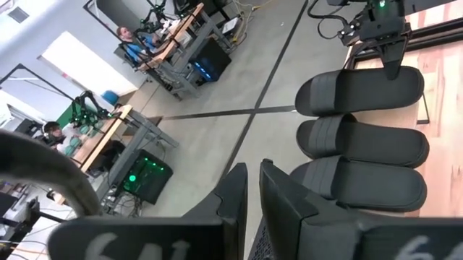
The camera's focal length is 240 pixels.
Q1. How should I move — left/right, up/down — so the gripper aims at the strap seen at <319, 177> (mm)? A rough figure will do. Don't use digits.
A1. one hundred fifty-three millimetres to the right / one hundred seventy-eight millimetres down

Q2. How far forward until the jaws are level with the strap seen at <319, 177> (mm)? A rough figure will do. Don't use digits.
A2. two hundred ninety-three millimetres

